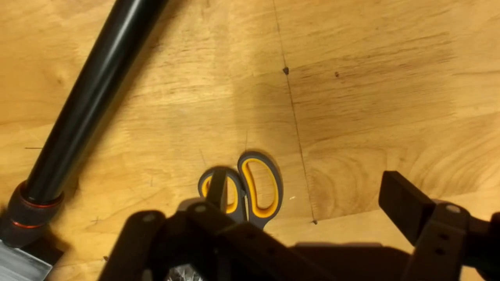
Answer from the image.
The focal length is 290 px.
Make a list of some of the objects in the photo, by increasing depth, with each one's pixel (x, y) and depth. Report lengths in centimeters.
- black metal pole: [129, 23]; 18.9 cm
- scissors with orange handles: [245, 207]; 28.0 cm

